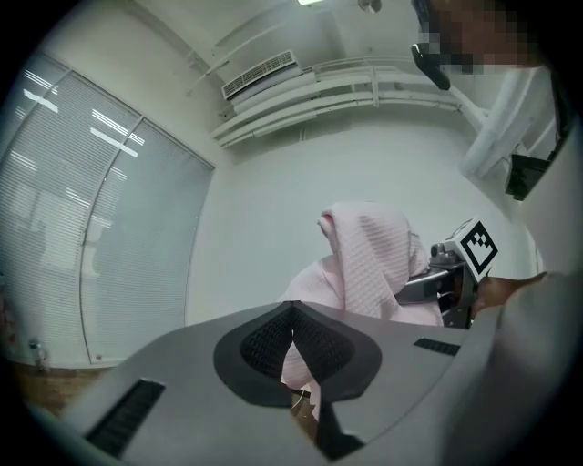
(1) Is the surface at (179, 182) more than 0.7 metres from where the picture was taken? (Y/N)
Solution: Y.
(2) Camera distance of the surface at (191, 207) in m? Round it. Digits only.
Solution: 1.3
(3) How far does the camera sit from the surface at (230, 212) in m? Round it. Digits only.
Solution: 1.6
(4) If I'm looking through this camera, how far away is the surface at (334, 160) in m? Round it. Digits only.
Solution: 1.2
(5) Can you tell how far the surface at (211, 220) is from the camera in m? Round it. Digits only.
Solution: 1.6
